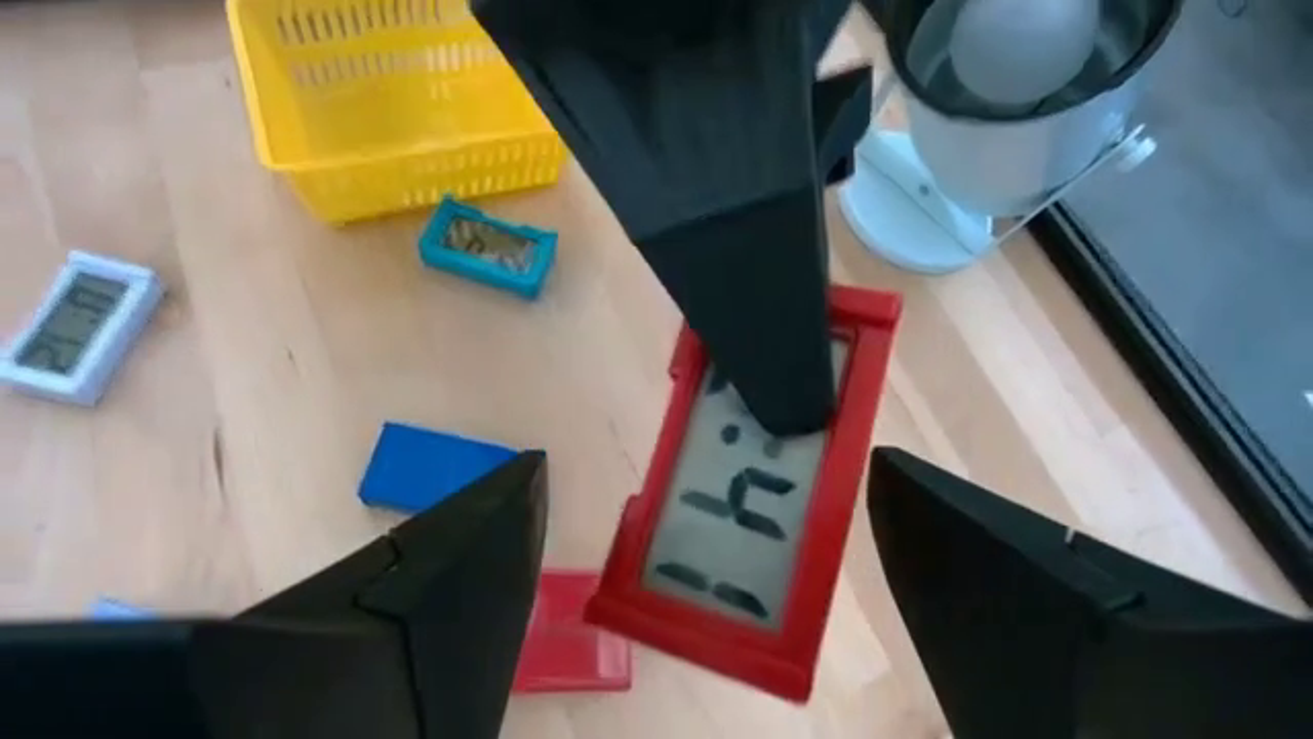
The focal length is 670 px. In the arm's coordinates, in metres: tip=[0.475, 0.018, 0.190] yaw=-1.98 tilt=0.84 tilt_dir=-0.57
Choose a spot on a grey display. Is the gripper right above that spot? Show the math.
Grey display: at (723, 555)
Going straight down, the gripper lands at: (718, 480)
Offset right in the picture ≈ -0.003 m
Offset up in the picture ≈ -0.014 m
Picture right, in the arm's axes = (cos(yaw), sin(yaw)) = (cos(-1.98), sin(-1.98)) = (-0.398, -0.917)
Picture up, in the arm's axes = (-sin(yaw), cos(yaw)) = (0.917, -0.398)
Move = offset right × picture right + offset up × picture up = -0.003 × (-0.398, -0.917) + (-0.014) × (0.917, -0.398) = (-0.012, 0.008) m
Goal = tip + move = (0.475, 0.018) + (-0.012, 0.008) = (0.463, 0.026) m
Distance to move = √((-0.012)² + 0.008²) = 0.014 m
Lined up (within 0.02 m)? 0.014 < 0.02, so yes
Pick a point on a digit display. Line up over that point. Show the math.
Digit display: at (472, 237)
Going straight down, the gripper lands at: (718, 480)
Offset right in the picture ≈ -0.073 m
Offset up in the picture ≈ 0.179 m
Picture right, in the arm's axes = (cos(yaw), sin(yaw)) = (cos(-1.98), sin(-1.98)) = (-0.398, -0.917)
Picture up, in the arm's axes = (-sin(yaw), cos(yaw)) = (0.917, -0.398)
Move = offset right × picture right + offset up × picture up = -0.073 × (-0.398, -0.917) + 0.179 × (0.917, -0.398) = (0.193, -0.004) m
Goal = tip + move = (0.475, 0.018) + (0.193, -0.004) = (0.668, 0.014) m
Distance to move = √(0.193² + (-0.004)²) = 0.193 m
Lined up to begin with (within 0.02 m)? 0.193 ≥ 0.02, so no
